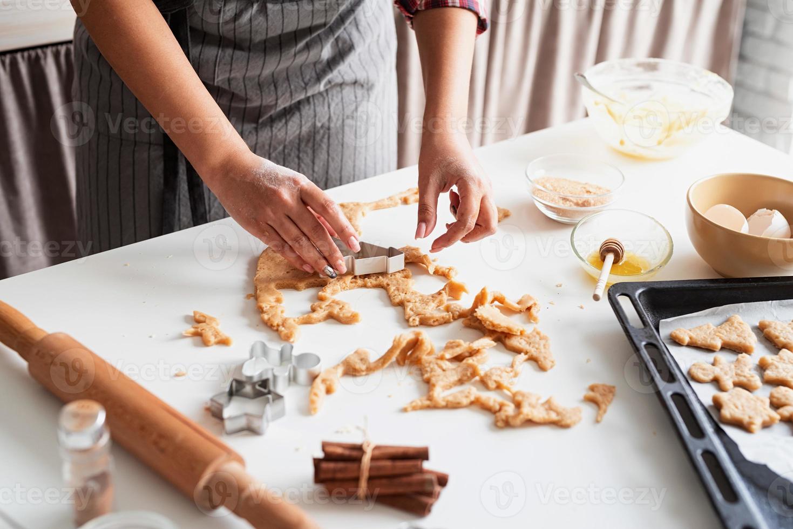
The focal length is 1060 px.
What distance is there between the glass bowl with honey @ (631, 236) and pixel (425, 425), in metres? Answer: 0.390 metres
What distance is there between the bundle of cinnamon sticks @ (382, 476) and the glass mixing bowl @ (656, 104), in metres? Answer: 0.725 metres
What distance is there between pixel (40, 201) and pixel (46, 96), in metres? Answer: 0.188 metres
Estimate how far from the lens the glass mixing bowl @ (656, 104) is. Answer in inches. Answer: 54.5 inches
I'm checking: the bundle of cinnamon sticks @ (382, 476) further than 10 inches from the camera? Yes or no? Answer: Yes
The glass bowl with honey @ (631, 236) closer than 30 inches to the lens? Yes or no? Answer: No
